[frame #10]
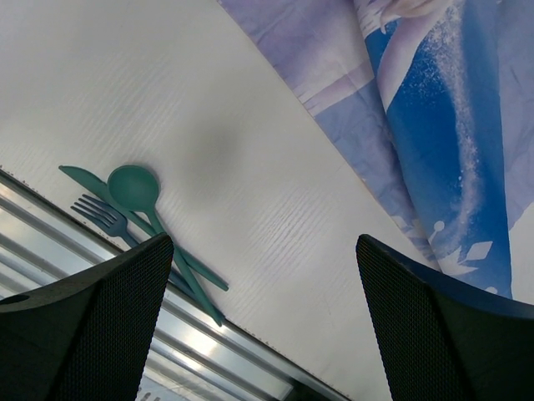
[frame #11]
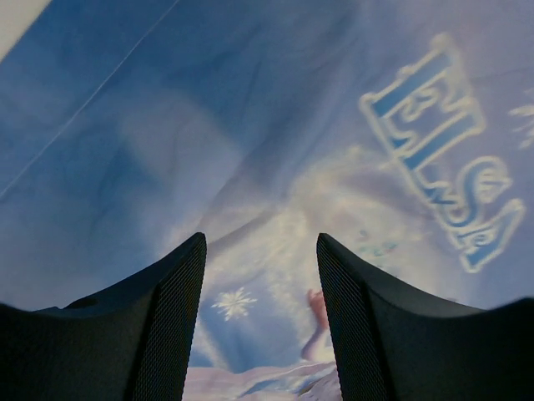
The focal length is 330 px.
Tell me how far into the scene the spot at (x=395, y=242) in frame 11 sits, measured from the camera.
31.3 centimetres
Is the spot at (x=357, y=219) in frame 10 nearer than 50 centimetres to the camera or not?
yes
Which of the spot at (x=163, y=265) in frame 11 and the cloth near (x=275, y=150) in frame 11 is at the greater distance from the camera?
the cloth near (x=275, y=150) in frame 11
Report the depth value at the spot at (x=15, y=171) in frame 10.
27.7 centimetres
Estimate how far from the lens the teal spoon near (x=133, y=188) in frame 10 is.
28.4 centimetres
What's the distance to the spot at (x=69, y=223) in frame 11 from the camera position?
25.9 centimetres
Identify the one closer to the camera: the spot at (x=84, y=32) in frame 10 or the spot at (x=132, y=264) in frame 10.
the spot at (x=132, y=264) in frame 10
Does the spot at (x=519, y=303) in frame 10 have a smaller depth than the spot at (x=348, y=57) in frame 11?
yes
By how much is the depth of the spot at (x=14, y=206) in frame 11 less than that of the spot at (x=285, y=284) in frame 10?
8.7 centimetres
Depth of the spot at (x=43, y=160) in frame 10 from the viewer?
27.9 centimetres
